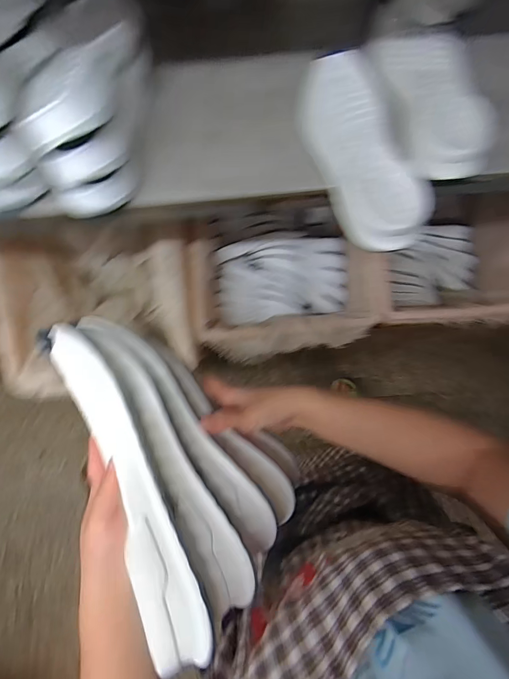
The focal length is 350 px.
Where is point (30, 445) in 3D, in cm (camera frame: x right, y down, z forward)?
(-86.7, 41.1, 136.4)

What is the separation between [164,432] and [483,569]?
9.75 inches

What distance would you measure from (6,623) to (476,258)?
6.576 ft

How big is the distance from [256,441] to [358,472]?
21.5 cm

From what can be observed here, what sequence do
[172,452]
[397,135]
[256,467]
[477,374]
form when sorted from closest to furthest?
1. [172,452]
2. [256,467]
3. [397,135]
4. [477,374]

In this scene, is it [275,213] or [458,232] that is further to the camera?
[458,232]

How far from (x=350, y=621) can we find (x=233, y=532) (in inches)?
4.54

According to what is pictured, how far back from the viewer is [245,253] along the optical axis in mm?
1086

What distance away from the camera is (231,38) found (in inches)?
24.88

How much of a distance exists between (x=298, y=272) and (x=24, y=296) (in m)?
0.753

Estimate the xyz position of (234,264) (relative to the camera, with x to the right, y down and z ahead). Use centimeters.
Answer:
(-6.3, -23.2, 109.5)

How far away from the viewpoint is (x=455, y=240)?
3.912ft

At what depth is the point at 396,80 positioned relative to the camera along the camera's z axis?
0.513m

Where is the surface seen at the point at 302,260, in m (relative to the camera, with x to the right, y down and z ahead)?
(0.144, -0.237, 1.053)

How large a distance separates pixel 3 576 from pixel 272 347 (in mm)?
1309

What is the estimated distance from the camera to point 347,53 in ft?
1.647

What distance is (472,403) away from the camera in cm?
118.3

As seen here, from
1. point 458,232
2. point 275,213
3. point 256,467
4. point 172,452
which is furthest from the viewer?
point 458,232

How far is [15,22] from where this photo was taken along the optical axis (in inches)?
15.86

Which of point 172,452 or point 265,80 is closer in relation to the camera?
point 172,452

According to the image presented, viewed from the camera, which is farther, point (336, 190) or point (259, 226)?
point (259, 226)

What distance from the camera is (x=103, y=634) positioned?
11.95 inches

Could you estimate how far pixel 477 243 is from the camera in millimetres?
1122
